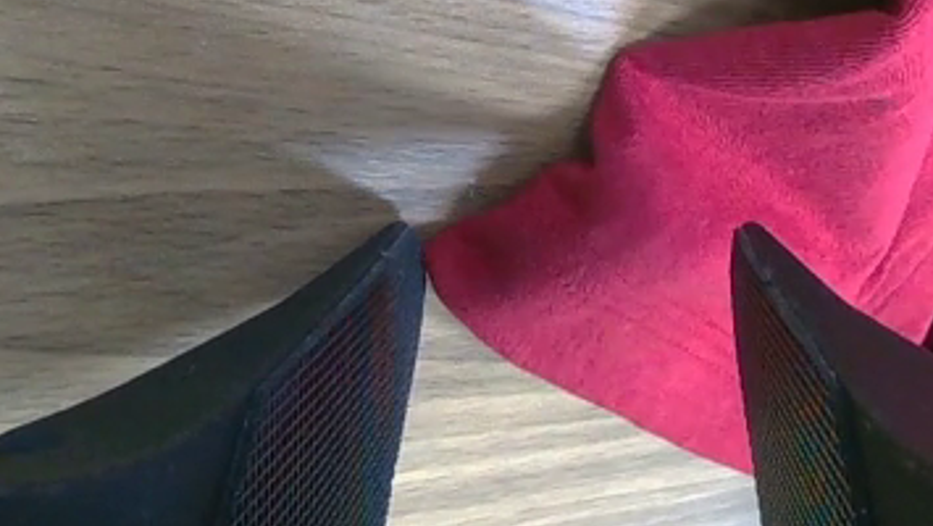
### my fingertips and the shirt located at 632,238, less than 1.3 inches apart? Write 1 for yes and 0 for no.
1

